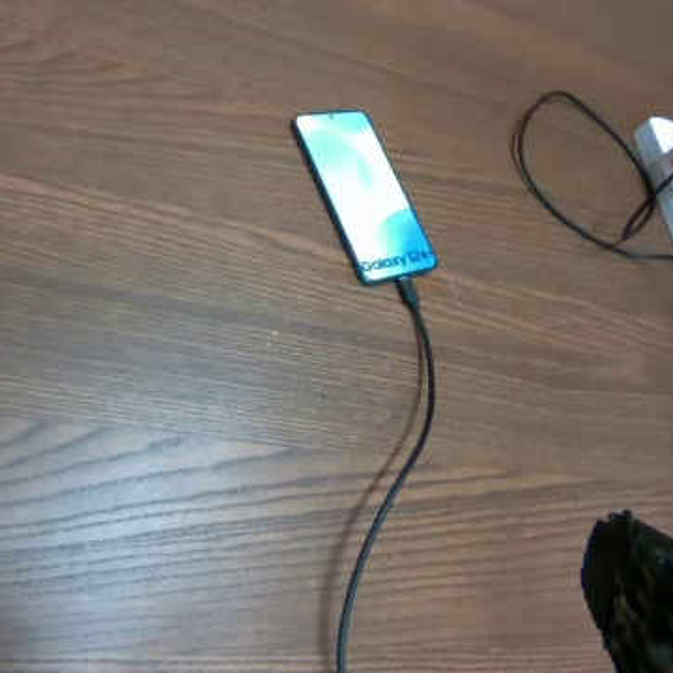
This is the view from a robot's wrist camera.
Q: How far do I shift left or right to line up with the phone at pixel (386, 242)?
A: Something like 93 mm right.
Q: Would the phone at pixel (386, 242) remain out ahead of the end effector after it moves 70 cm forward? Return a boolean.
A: false
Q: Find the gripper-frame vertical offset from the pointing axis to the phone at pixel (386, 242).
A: Move 71 mm down.
